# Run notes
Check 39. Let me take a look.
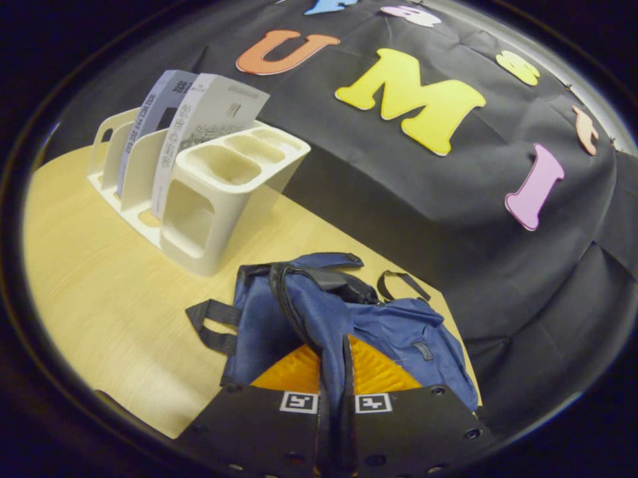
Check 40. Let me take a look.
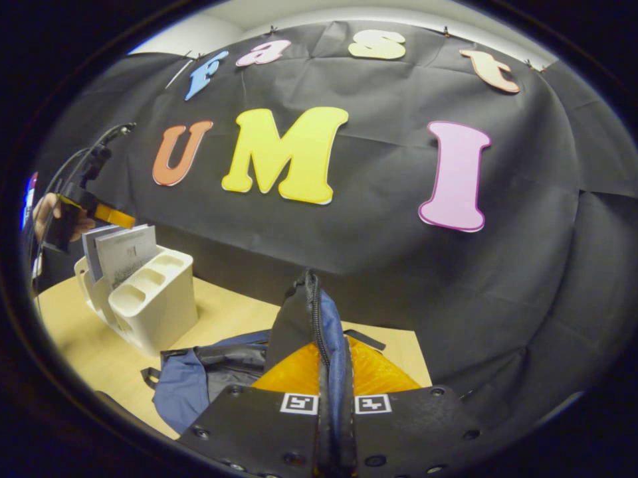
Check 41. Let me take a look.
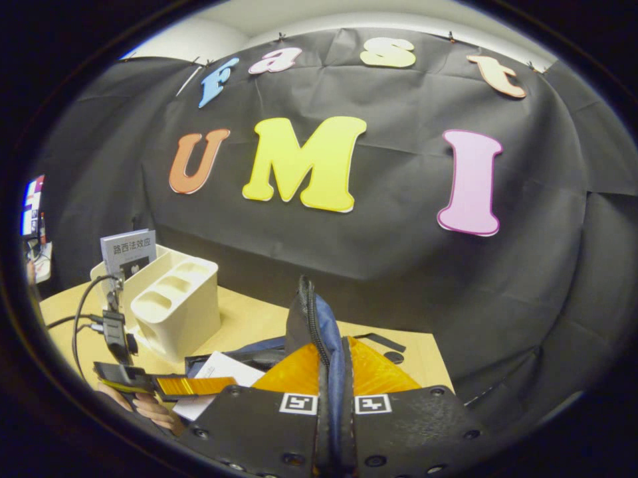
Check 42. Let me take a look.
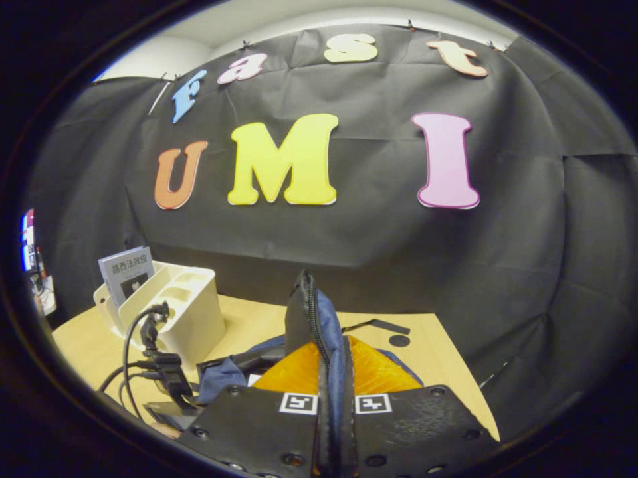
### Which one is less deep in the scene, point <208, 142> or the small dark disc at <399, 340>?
the small dark disc at <399, 340>

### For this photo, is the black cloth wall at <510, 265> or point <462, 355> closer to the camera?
the black cloth wall at <510, 265>

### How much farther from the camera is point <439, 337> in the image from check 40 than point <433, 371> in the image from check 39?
0.286 metres

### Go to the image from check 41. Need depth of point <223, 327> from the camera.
0.492 metres

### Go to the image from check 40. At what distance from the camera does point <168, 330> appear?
0.330 metres

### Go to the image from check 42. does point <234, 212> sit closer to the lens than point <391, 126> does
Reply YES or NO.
NO

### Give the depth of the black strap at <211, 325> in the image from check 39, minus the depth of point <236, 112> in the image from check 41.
-0.449 metres

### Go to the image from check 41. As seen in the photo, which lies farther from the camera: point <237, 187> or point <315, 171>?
point <237, 187>

